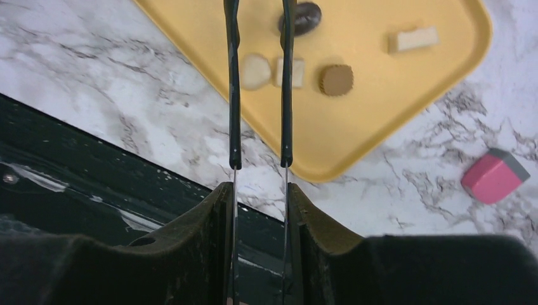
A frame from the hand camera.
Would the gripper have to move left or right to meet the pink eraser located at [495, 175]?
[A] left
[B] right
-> B
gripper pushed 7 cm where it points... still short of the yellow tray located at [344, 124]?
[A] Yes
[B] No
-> A
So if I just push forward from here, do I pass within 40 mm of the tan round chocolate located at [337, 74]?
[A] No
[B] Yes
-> A
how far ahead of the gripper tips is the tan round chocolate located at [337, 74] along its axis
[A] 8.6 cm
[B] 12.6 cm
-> B
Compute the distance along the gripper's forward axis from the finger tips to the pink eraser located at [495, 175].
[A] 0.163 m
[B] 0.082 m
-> B
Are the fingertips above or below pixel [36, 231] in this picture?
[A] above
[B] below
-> A
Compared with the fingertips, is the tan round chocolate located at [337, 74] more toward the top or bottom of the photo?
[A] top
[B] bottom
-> A
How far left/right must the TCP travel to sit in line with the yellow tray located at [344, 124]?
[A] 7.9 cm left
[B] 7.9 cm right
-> B
